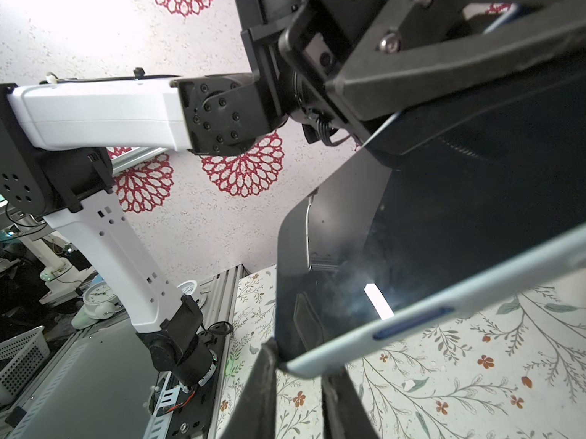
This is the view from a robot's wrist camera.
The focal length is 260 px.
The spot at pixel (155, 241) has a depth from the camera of 0.724 m.
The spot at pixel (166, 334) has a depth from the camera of 0.387 m.
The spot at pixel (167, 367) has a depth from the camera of 0.418 m.
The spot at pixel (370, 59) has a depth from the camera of 0.102 m.
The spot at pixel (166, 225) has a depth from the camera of 0.709 m.
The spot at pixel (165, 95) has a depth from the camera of 0.210 m.
